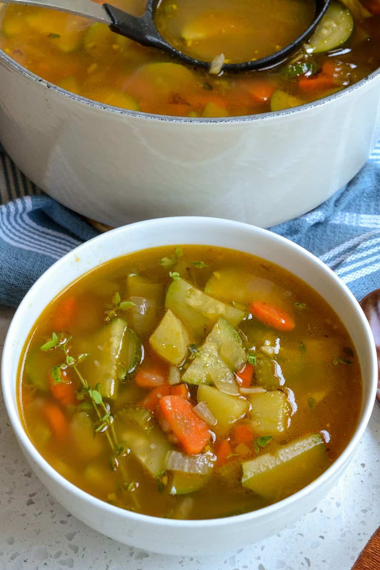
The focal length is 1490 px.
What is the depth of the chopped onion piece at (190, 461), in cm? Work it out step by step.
Opposite edges: (165, 461), (214, 463)
Physical size ~ 1.9 cm
Apparent size = sqrt((214 - 165)**2 + (463 - 461)**2) = 49 px
Distance from the camera = focal length * physical size / apparent size = 1490 * 1.9 / 49 = 57.8 cm
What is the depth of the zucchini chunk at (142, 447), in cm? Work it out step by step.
Opposite edges: (117, 424), (161, 474)
Physical size ~ 2.7 cm
Apparent size = sqrt((161 - 117)**2 + (474 - 424)**2) = 67 px
Distance from the camera = focal length * physical size / apparent size = 1490 * 2.7 / 67 = 60.0 cm
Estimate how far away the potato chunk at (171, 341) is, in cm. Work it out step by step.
Opposite edges: (181, 323), (160, 357)
Physical size ~ 1.7 cm
Apparent size = sqrt((181 - 160)**2 + (357 - 323)**2) = 40 px
Distance from the camera = focal length * physical size / apparent size = 1490 * 1.7 / 40 = 63.3 cm
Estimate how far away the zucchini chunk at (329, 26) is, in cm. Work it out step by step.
Opposite edges: (340, 4), (311, 53)
Physical size ~ 2.8 cm
Apparent size = sqrt((340 - 311)**2 + (53 - 4)**2) = 57 px
Distance from the camera = focal length * physical size / apparent size = 1490 * 2.8 / 57 = 73.2 cm
